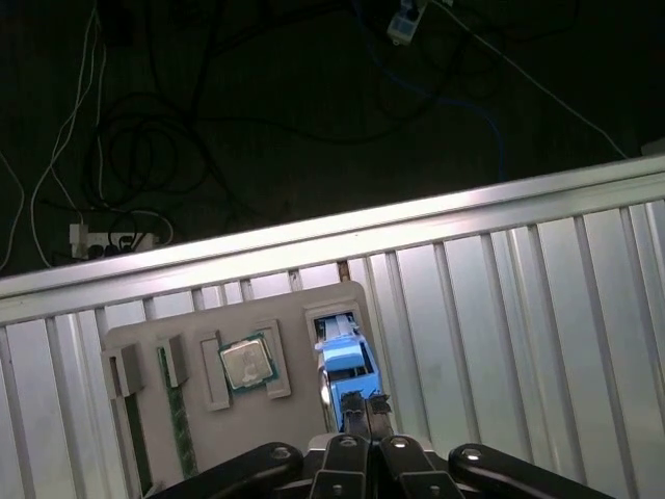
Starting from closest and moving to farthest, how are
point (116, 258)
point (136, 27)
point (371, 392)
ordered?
point (371, 392), point (116, 258), point (136, 27)

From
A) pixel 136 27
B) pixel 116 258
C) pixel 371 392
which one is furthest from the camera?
pixel 136 27

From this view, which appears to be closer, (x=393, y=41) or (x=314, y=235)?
(x=314, y=235)

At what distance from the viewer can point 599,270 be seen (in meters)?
0.33

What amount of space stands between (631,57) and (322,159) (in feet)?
3.07

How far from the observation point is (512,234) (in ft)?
1.09

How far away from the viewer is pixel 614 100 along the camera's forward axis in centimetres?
116.5

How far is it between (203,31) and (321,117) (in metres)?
0.41

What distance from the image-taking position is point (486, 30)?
1154 mm

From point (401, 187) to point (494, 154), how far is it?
28.0 cm

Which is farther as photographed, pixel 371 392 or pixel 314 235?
pixel 314 235

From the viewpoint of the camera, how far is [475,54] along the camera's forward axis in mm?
1153

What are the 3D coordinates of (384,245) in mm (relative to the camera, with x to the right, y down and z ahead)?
(42, -7, 331)

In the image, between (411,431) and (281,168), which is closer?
(411,431)

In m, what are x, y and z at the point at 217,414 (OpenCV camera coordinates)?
(-0.089, 0.124, 0.319)

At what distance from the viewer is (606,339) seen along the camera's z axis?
333 millimetres

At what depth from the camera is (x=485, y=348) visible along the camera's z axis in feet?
1.08

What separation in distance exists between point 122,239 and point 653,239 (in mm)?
1163

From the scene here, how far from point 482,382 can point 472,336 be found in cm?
3.8

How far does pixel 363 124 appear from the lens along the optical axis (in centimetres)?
113.9

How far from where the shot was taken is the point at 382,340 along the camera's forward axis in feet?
1.08

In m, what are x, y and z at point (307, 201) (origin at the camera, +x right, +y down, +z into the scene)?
(-0.069, -0.147, 1.133)

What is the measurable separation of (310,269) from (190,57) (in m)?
1.04
